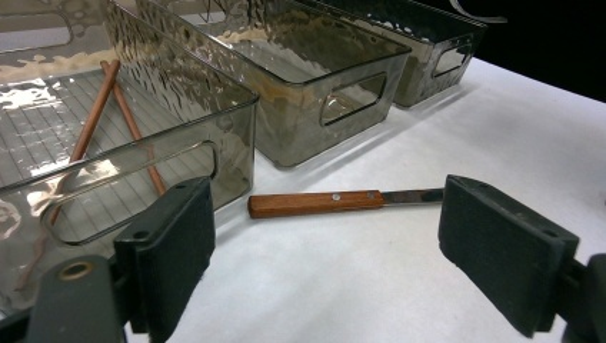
Along the camera's viewing axis, the spot at pixel (205, 302) is 7 inches out.
Of the spot at pixel (406, 312) and the spot at pixel (522, 253), the one farther from the camera is the spot at pixel (406, 312).
The camera is separated from the spot at pixel (293, 256) by 8 inches.
Between the spot at pixel (205, 302) and the spot at pixel (293, 256), the distance is 2 inches.
Relative to the camera, the spot at pixel (187, 253) sits at a depth of 3 inches.
Seen from the camera, the spot at pixel (355, 142) lies at a depth of 12 inches.
